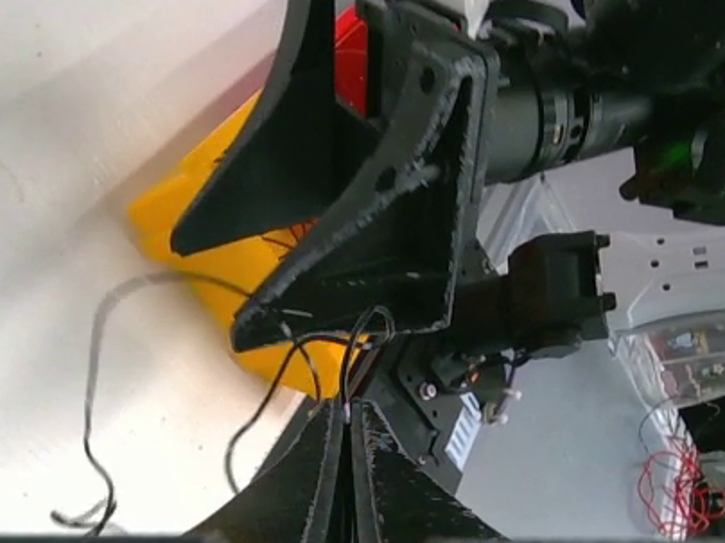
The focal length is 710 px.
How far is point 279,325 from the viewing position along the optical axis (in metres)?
0.25

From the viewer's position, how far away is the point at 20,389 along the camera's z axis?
0.33 m

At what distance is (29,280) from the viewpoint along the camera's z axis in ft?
1.15

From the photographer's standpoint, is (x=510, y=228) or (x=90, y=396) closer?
(x=90, y=396)

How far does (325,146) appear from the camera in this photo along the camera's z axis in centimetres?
30.4

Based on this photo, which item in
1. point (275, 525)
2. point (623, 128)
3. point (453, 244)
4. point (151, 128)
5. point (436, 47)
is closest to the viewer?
point (275, 525)

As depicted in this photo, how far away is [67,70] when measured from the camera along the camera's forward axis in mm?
401

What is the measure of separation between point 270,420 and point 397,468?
0.36m

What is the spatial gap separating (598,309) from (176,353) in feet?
0.97

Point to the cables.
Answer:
(88,436)

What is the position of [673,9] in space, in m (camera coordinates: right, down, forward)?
(0.101, -0.084, 0.235)

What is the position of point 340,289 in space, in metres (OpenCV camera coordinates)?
(-0.008, 0.007, 0.252)

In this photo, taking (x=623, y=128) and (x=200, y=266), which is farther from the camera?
(x=200, y=266)

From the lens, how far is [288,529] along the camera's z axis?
77 millimetres

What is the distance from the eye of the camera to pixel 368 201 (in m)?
0.23

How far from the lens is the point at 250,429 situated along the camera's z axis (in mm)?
433

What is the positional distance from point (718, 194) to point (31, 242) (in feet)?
1.05

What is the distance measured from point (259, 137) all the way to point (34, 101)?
0.17m
